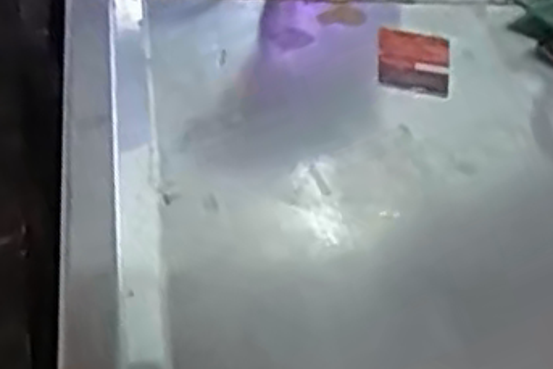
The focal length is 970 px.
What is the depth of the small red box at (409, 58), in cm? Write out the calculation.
Edges: (377, 63), (450, 63)
Physical span ≈ 4.1 cm
Span in pixels = 450 - 377 = 73 px
Distance from the camera = focal length * physical span / span in pixels = 970 * 4.1 / 73 = 54.5 cm
